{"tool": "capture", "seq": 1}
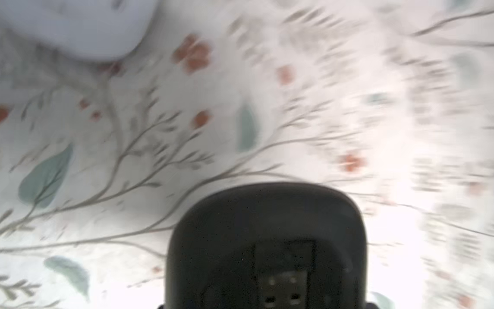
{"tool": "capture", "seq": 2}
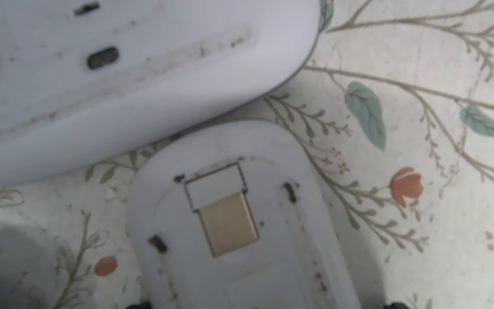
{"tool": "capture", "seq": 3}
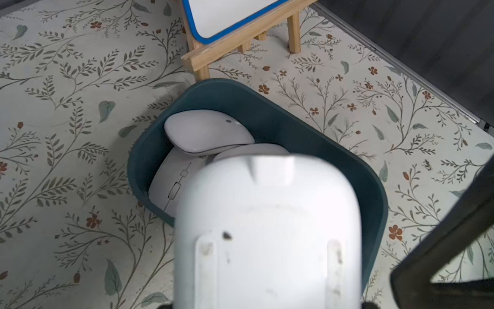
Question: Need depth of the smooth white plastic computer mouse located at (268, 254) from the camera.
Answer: Approx. 0.073 meters

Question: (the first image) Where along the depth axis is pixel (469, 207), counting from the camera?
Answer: Approx. 0.194 meters

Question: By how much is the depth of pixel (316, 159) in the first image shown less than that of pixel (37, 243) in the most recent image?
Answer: 0.128 meters

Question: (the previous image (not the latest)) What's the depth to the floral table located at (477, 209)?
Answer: Approx. 0.095 meters

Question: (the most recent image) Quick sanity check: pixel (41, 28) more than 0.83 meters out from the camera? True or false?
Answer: False

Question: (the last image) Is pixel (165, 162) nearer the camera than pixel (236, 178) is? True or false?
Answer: False

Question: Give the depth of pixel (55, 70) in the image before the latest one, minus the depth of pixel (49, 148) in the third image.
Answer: -0.264 meters

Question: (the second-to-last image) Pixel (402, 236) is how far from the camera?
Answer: Approx. 0.096 meters

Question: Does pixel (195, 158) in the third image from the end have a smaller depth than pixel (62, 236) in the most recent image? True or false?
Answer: True

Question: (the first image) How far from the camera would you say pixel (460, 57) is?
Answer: Approx. 0.176 meters

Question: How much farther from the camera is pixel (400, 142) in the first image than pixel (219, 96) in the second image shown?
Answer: 0.102 meters

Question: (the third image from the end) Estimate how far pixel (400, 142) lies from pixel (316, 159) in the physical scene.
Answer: Approx. 0.058 meters

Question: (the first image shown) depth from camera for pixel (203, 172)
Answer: Approx. 0.149 meters

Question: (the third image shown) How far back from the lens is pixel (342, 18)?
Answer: Approx. 0.576 meters

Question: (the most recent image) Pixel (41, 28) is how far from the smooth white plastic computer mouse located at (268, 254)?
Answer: Approx. 0.479 meters

